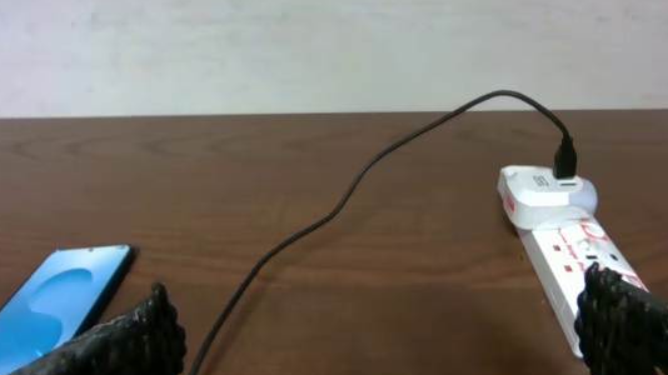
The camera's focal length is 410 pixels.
Operator: The gripper needs to line up with the white plug at (547, 190); what side-to-side move does that take? I need it in m. No need to be exact.
Robot: 0.14m right, roughly.
Operator: How far back from the lens is the white plug at (547, 190)? I need it in m. No need to be exact.
Robot: It's 0.33m away.
